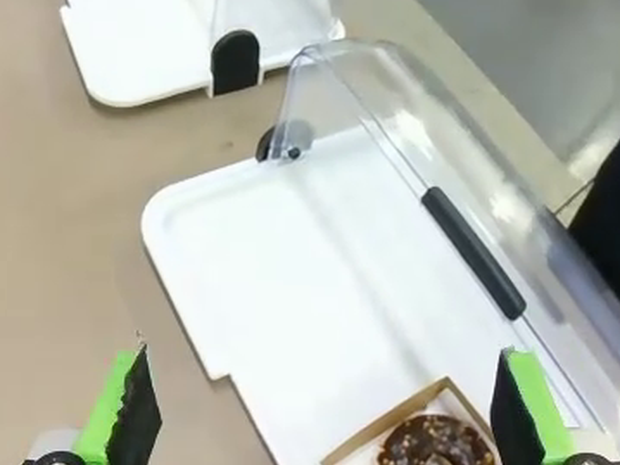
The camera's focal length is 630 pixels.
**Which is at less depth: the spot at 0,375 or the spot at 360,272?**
The spot at 0,375.

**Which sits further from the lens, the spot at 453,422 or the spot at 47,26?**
The spot at 47,26.

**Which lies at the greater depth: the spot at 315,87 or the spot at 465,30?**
The spot at 465,30.

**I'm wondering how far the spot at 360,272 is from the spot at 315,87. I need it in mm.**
Around 171 millimeters.

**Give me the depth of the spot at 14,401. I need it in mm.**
Around 451 millimeters.

